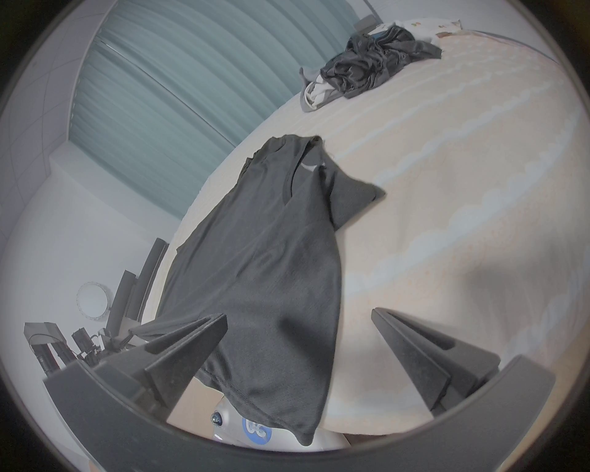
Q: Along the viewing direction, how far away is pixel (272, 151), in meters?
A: about 0.340 meters
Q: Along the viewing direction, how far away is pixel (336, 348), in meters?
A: about 0.083 meters
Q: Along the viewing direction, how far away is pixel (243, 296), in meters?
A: about 0.156 meters
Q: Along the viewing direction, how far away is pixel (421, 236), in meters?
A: about 0.084 meters
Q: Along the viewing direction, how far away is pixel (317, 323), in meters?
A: about 0.098 meters
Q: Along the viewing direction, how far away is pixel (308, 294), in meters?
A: about 0.112 meters
